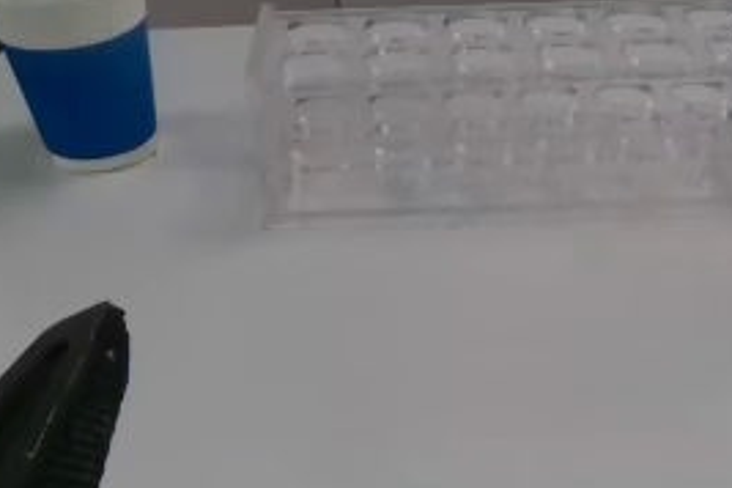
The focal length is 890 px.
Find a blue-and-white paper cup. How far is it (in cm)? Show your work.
Position in the image: (72, 39)
Edges: (13, 69), (149, 58)
Span in pixels = √((149 - 13)² + (69 - 58)²) = 136 px
Physical span ≈ 6.3 cm
Depth = focal length · physical span / span in pixels = 890 · 6.3 / 136 = 41.2 cm
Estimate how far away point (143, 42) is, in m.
0.428
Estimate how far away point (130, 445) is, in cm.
31.1
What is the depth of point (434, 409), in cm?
31.7
